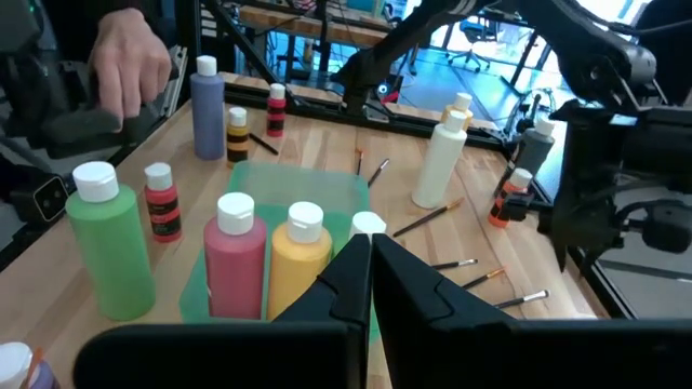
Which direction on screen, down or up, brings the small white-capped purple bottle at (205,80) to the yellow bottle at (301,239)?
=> down
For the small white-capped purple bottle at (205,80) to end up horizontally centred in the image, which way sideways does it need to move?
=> right
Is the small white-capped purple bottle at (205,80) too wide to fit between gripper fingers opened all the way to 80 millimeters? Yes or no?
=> no
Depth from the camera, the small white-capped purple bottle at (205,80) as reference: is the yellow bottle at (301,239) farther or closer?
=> closer
